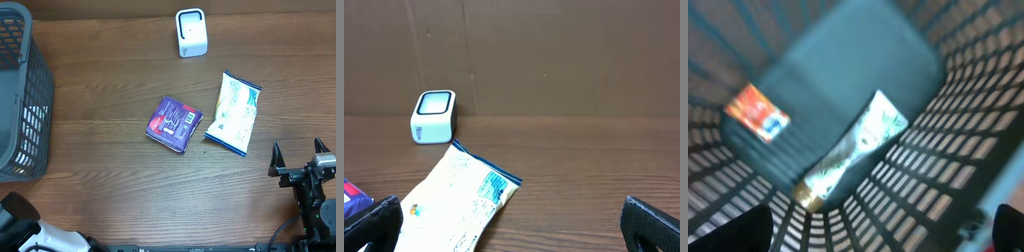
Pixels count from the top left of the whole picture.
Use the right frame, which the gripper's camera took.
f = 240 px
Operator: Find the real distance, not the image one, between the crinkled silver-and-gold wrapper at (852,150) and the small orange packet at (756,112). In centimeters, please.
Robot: Approximately 14.5 centimeters.
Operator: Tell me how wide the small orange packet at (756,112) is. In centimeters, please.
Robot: Approximately 5.0 centimeters.
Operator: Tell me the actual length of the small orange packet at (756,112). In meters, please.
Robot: Approximately 0.078 meters.
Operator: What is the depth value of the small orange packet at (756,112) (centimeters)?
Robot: Approximately 33.6 centimeters.
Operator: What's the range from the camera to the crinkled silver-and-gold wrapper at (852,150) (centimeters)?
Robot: Approximately 35.7 centimeters.
